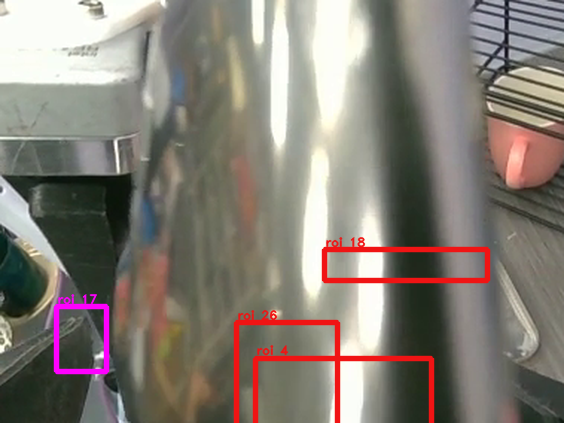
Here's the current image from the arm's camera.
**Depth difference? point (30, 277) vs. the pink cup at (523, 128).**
18.2 cm

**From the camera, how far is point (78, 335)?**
13.3 cm

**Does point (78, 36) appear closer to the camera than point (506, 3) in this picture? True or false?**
True

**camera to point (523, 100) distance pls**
56.4 cm

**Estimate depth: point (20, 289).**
71.7 cm

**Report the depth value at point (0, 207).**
44.7 cm

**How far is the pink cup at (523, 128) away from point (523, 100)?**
3.1 cm

